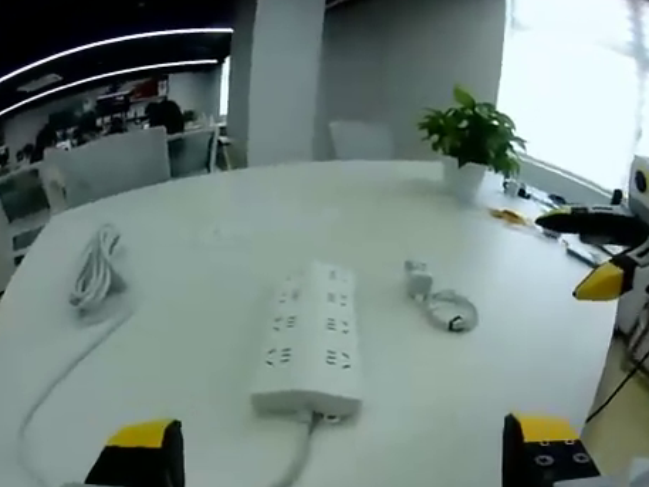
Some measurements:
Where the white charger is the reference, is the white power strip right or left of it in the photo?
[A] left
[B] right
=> [A] left
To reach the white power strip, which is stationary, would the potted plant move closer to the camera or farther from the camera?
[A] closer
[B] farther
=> [A] closer
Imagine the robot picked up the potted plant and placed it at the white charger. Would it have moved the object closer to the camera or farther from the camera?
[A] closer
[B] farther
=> [A] closer
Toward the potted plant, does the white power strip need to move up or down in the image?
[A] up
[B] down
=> [A] up
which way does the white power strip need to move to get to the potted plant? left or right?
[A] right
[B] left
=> [A] right
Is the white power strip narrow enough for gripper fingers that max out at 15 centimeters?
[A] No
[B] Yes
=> [B] Yes
